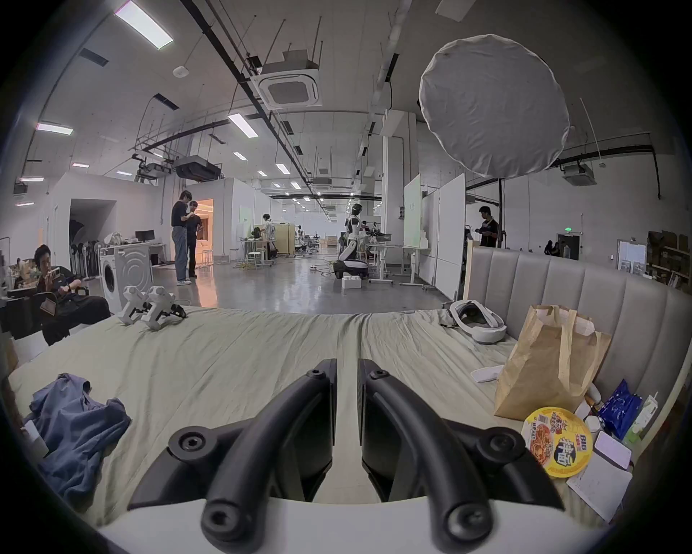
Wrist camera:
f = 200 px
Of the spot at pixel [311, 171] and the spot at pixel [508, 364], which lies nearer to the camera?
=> the spot at pixel [508, 364]
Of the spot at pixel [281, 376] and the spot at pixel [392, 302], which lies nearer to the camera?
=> the spot at pixel [281, 376]
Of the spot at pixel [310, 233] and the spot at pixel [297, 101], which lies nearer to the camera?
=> the spot at pixel [297, 101]
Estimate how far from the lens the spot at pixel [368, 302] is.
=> 2.78 m
